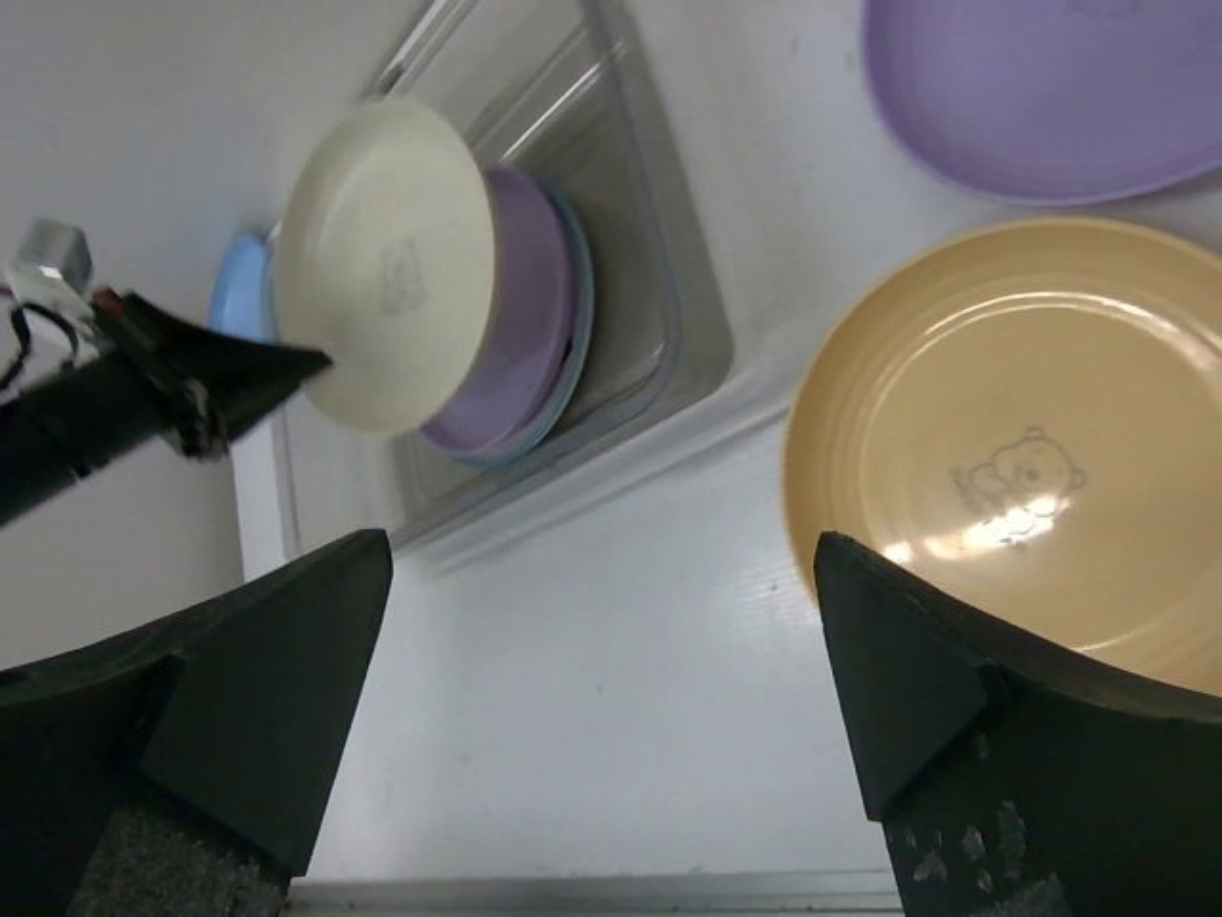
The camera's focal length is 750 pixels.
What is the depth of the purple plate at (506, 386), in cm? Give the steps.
True size ≈ 17.3 cm
Opposite edges: (477, 454), (544, 193)
Size in the image = sqrt((544 - 477)^2 + (454 - 193)^2) = 269 px
Distance from the camera = focal length * true size / size in the image = 750 * 17.3 / 269 = 48.2 cm
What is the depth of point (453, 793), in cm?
57.0
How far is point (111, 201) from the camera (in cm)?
77.9
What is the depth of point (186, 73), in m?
0.662
